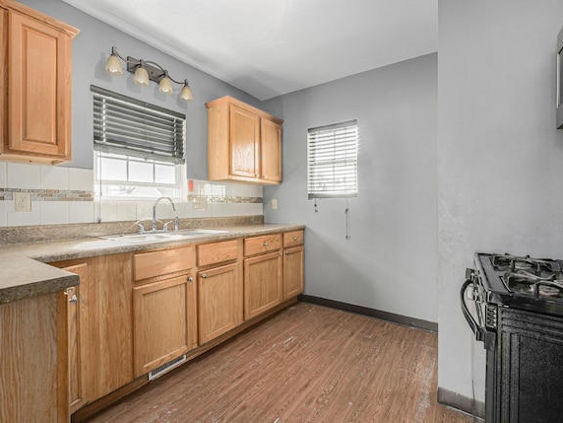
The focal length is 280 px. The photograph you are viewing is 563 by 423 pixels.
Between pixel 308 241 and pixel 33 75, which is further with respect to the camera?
pixel 308 241

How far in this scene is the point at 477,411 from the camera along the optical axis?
1486 mm

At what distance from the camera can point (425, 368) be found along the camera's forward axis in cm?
203

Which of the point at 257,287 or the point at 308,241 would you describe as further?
the point at 308,241

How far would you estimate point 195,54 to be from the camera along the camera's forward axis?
2.66m

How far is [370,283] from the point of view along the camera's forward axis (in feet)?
9.77

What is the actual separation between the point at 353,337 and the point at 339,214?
129 cm

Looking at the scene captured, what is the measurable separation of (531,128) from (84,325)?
8.32ft

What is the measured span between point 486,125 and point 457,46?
49 centimetres

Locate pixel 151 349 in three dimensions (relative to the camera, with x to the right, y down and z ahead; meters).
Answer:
(-0.84, 0.89, 1.79)

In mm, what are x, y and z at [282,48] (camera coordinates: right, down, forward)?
(13, -1514, 2582)

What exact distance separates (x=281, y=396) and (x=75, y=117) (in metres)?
2.40

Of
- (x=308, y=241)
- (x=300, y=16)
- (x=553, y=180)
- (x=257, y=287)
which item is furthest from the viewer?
(x=308, y=241)

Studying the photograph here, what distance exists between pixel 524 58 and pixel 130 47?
2.75 m

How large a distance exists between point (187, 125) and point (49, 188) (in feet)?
4.35

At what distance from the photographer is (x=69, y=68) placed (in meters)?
1.69

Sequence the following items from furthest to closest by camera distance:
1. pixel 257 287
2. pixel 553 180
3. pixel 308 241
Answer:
pixel 308 241, pixel 257 287, pixel 553 180

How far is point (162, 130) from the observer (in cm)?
262

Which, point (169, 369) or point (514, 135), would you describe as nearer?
point (514, 135)

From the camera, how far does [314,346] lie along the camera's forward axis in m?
2.34

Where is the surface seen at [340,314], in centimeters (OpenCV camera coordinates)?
(64, 113, 305)

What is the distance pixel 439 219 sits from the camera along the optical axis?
167 centimetres

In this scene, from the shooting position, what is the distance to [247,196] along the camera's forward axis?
3539mm
